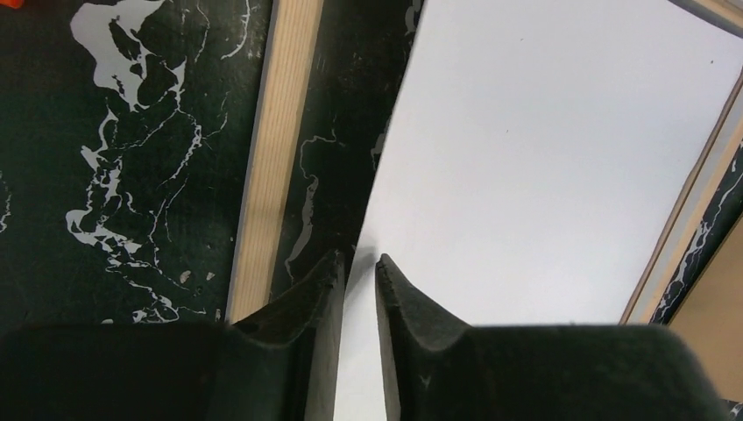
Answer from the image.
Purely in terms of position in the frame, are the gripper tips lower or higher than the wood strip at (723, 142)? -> lower
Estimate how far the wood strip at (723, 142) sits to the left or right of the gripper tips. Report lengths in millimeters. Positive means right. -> 263
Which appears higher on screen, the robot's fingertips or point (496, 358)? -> the robot's fingertips
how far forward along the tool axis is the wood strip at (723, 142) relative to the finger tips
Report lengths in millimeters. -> 133
